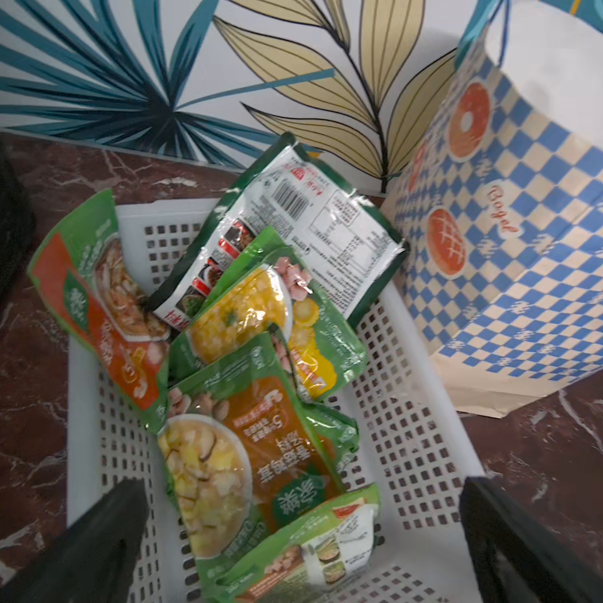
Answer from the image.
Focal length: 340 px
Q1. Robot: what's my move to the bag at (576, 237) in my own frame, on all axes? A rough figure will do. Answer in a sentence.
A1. Head 16 centimeters right, 3 centimeters up and 13 centimeters forward.

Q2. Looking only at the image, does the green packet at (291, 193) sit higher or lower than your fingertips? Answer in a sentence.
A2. In the image, the green packet at (291, 193) appears higher than the fingertips.

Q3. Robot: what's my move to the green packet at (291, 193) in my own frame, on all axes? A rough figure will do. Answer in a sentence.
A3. Head 1 centimeter left, 3 centimeters up and 25 centimeters forward.

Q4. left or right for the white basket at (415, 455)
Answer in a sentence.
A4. For the white basket at (415, 455), it's right.

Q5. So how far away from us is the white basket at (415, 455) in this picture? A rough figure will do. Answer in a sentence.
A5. It's 29 centimeters away.

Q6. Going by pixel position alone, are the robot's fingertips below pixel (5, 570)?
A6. No.

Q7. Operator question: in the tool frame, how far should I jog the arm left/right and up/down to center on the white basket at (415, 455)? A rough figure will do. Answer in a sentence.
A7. Aligning the claw with the white basket at (415, 455) in the end effector's frame takes 10 centimeters right and 16 centimeters down.

